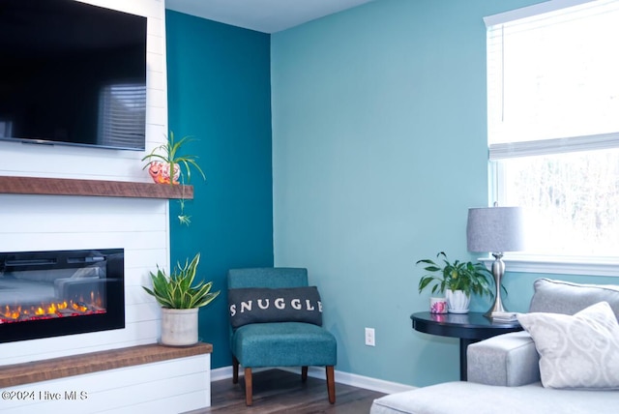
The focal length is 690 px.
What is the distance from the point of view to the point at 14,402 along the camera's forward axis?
3.27m

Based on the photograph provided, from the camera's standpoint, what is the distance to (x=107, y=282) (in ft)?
12.8

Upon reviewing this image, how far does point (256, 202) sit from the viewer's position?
503 cm

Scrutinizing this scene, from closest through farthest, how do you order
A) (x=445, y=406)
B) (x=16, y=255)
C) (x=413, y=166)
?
(x=445, y=406) < (x=16, y=255) < (x=413, y=166)

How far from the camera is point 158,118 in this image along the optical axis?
413 cm

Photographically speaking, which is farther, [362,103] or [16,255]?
[362,103]

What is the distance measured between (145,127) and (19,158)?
737mm

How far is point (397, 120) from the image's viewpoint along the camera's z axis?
4277mm

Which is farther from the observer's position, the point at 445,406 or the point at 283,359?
the point at 283,359

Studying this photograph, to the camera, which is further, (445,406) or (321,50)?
(321,50)

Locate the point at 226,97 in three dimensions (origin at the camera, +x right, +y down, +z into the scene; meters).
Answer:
(-0.58, -0.77, 4.86)

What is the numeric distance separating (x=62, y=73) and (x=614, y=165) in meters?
2.85

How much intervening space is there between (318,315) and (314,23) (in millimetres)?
2021

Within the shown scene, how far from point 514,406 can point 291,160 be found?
295 centimetres

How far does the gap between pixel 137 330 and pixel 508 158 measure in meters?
2.30

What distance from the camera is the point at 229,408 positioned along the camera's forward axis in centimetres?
396

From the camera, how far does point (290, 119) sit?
5012 mm

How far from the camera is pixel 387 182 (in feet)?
14.2

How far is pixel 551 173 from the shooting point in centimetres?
364

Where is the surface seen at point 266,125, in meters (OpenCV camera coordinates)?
(-0.32, -0.61, 5.11)

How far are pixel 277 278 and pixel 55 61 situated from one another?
193 cm

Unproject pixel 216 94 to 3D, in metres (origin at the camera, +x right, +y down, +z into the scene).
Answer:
(-0.65, -0.78, 4.79)

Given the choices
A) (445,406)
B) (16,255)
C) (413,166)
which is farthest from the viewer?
(413,166)
